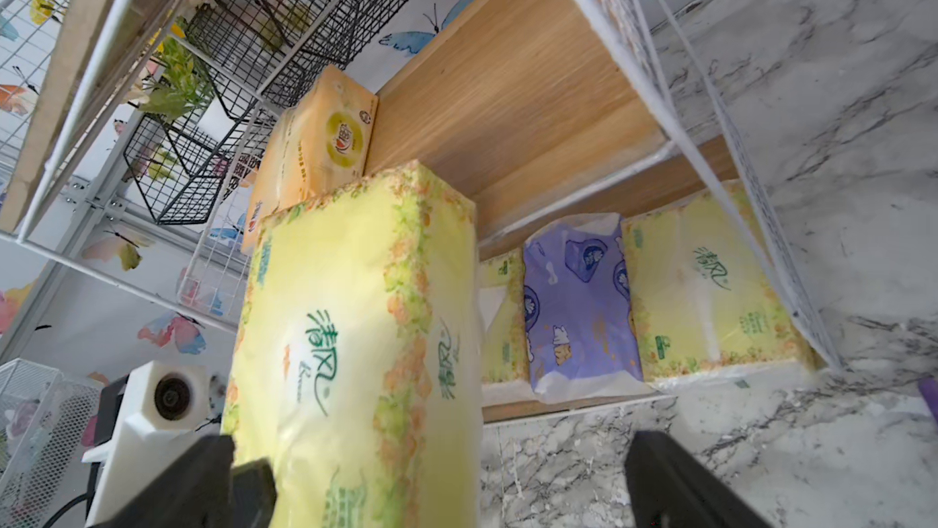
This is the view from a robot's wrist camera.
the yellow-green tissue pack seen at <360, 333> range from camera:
146 mm.
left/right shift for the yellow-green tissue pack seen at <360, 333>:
Left by 20 mm.
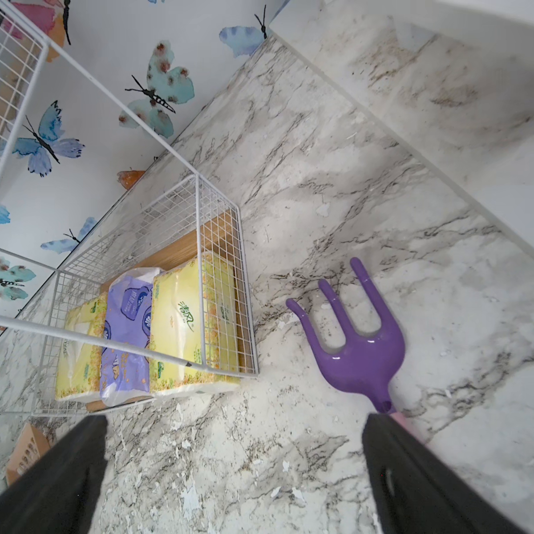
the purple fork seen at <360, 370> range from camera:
233 mm.
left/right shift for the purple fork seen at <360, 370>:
Right by 102 mm.
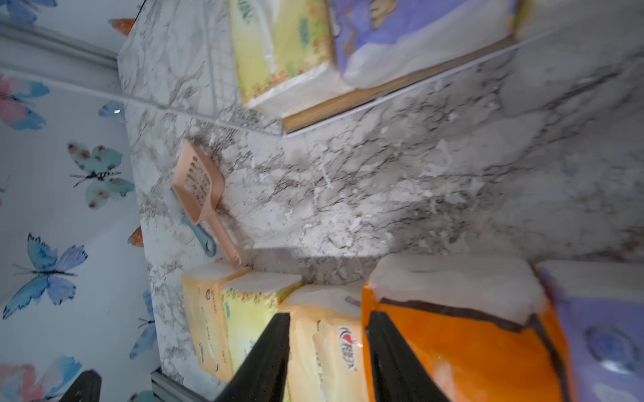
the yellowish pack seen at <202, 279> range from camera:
278 mm.
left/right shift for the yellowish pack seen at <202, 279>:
Left by 152 mm.
